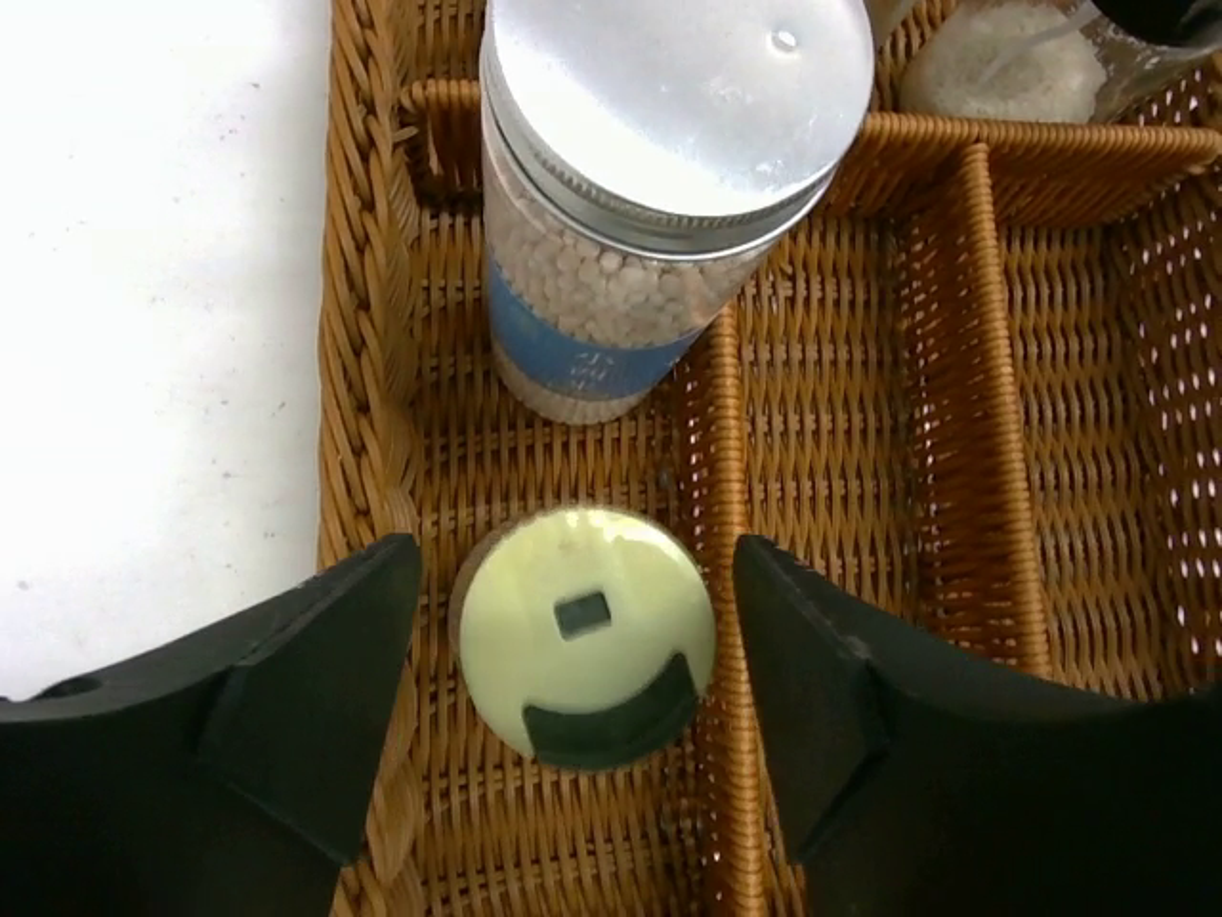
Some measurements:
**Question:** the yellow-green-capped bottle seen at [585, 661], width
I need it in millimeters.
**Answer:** 46 mm.

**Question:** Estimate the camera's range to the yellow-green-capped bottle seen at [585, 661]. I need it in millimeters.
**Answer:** 132 mm.

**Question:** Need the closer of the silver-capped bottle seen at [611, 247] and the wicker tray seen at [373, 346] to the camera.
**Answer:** The silver-capped bottle.

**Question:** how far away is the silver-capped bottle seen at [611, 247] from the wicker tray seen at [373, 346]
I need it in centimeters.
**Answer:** 9.7 cm.

